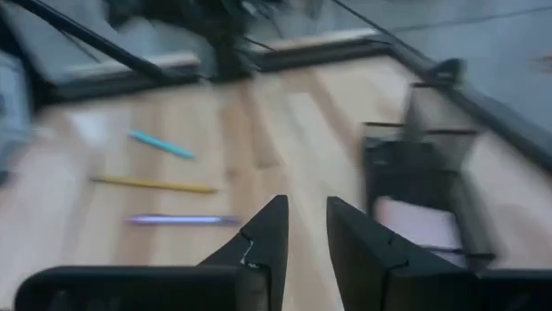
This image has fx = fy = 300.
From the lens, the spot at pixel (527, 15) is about 313.8 centimetres away.
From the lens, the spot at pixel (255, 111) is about 52.3 centimetres away.
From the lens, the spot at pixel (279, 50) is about 68.0 centimetres away.
